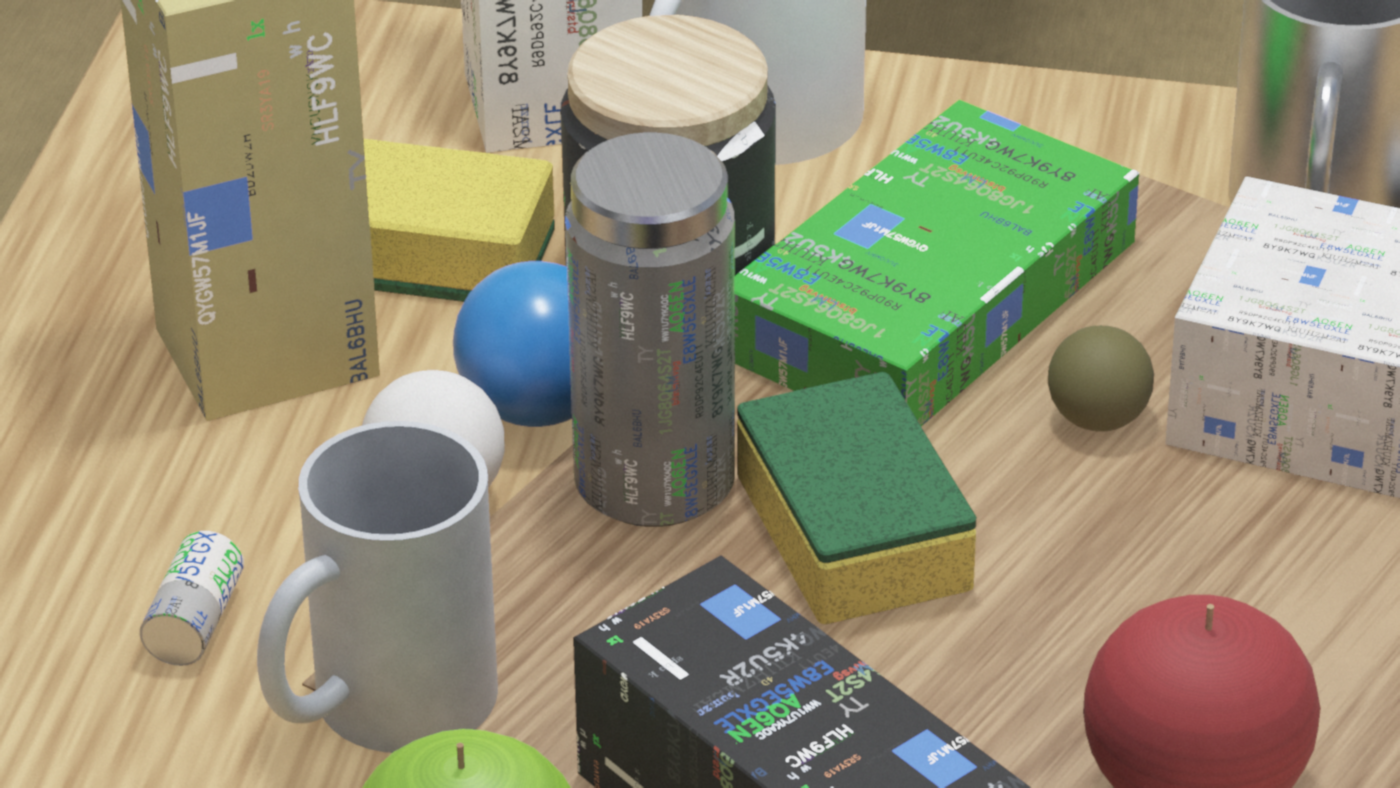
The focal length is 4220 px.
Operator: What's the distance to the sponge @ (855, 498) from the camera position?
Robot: 1.61 m
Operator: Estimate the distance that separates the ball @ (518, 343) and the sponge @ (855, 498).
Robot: 0.15 m
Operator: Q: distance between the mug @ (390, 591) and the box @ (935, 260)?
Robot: 0.33 m
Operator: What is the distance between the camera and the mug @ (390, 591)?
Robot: 1.51 m
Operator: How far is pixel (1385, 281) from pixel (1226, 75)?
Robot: 1.45 m
